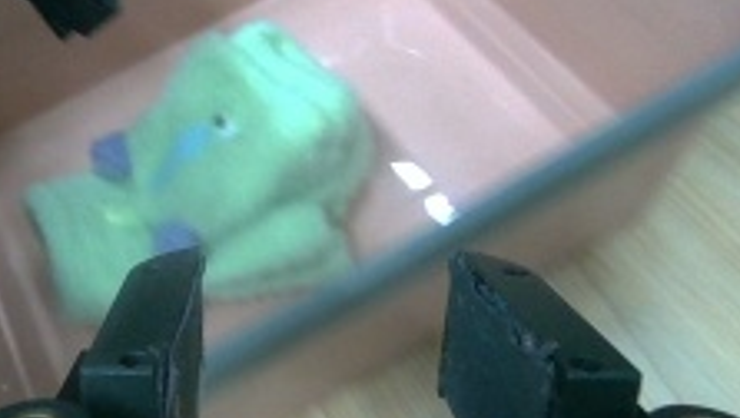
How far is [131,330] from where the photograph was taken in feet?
0.25

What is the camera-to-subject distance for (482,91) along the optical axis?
29.7cm

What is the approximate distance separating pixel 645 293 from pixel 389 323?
96 millimetres

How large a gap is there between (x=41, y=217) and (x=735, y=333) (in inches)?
8.81

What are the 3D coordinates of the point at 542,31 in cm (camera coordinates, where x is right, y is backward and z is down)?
(6.5, -30.1, -6.8)

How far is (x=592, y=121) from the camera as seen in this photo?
0.28m

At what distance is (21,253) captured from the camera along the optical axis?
0.27m

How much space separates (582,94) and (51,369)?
0.725 feet

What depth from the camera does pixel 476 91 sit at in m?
0.30

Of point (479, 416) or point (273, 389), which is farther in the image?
point (273, 389)

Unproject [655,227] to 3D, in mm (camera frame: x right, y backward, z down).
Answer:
(96, -265, 7)

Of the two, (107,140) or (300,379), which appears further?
(107,140)

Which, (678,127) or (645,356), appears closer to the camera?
(678,127)

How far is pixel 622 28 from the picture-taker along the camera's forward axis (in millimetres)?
264

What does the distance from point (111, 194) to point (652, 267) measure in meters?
0.18

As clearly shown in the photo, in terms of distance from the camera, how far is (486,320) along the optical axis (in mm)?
88

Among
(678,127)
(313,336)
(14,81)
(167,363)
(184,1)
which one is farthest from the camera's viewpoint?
(184,1)

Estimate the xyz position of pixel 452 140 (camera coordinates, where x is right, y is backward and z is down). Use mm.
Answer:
(30, -285, -25)

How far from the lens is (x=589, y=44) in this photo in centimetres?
28.2

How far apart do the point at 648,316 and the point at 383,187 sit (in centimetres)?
9.9

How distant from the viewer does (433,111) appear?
29.3 centimetres

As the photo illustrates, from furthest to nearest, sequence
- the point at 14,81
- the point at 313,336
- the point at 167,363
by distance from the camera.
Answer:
the point at 14,81, the point at 313,336, the point at 167,363

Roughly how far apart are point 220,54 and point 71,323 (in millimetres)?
110
